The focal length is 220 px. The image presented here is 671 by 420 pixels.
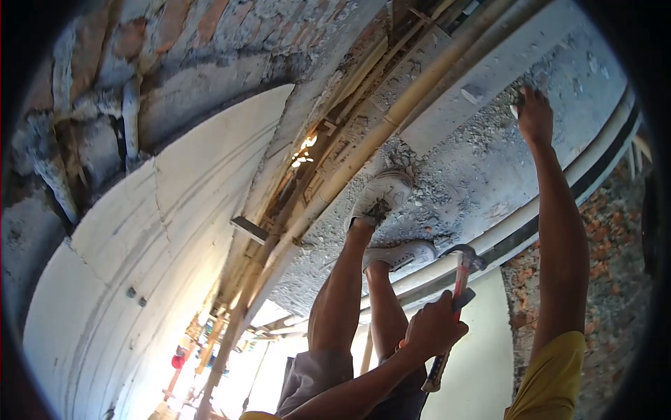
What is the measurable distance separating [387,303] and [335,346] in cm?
25.2

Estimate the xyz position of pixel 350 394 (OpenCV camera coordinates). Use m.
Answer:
(0.029, 0.241, 0.237)

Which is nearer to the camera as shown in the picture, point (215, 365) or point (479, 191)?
point (479, 191)

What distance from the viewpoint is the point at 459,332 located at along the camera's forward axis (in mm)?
272

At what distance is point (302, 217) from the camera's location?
35.55 inches

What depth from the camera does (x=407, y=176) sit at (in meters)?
0.47

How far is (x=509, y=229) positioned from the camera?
0.52 m

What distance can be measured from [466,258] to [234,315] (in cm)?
92.8

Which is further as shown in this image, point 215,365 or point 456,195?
point 215,365

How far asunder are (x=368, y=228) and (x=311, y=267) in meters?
0.46

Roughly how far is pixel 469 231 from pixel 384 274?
29.0 cm

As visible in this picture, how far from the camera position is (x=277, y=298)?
1332 mm

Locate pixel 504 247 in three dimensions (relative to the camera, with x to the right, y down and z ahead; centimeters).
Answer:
(64.9, 7.9, 60.8)

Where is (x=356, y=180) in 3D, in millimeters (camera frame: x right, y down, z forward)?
(70, -122, 569)

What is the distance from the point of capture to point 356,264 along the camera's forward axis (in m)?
0.50

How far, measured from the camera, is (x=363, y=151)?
59.0 centimetres

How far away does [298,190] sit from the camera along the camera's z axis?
1.58m

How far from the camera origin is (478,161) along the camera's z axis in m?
0.41

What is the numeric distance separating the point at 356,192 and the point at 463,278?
0.37m

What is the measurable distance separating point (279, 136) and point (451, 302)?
1228 mm
